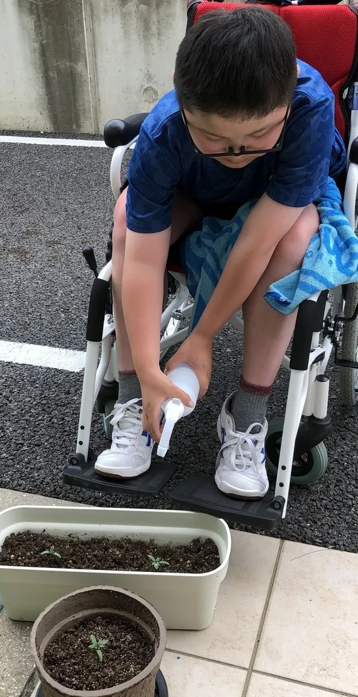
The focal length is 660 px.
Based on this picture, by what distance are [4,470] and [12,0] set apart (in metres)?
3.76

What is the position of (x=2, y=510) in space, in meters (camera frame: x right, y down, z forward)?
(-0.39, 0.35, 1.47)

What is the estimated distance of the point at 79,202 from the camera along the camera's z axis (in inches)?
128

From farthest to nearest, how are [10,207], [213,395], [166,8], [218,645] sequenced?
1. [166,8]
2. [10,207]
3. [213,395]
4. [218,645]

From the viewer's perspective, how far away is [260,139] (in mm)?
1039

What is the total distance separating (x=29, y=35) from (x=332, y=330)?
3.81m

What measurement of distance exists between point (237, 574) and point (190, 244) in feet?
2.17

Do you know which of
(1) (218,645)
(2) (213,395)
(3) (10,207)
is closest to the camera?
(1) (218,645)

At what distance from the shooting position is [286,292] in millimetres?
1201

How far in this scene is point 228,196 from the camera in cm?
128

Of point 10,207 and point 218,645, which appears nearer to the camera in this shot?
point 218,645

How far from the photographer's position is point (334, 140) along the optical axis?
4.50ft

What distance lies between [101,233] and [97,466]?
181 centimetres

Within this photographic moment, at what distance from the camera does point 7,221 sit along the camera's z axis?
3.08 metres

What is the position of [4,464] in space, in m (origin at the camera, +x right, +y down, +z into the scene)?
(-0.42, 0.28, 1.60)

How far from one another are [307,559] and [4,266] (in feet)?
5.86

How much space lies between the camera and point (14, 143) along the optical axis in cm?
428

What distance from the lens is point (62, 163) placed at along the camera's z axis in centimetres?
382

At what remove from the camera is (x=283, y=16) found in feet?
4.48

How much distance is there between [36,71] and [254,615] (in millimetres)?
4099

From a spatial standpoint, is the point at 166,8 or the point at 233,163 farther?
the point at 166,8

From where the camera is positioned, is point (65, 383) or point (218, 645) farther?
point (65, 383)

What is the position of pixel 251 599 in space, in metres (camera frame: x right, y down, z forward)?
(0.14, 0.47, 1.26)
